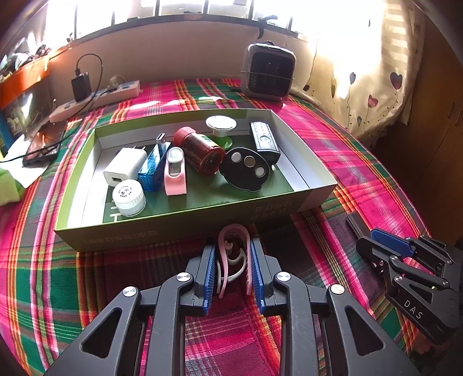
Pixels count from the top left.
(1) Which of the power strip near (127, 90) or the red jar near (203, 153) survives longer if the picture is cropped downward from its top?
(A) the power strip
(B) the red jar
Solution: B
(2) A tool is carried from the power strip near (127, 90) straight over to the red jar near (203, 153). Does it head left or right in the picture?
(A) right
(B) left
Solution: A
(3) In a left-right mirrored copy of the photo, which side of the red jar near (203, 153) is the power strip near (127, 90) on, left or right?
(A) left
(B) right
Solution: B
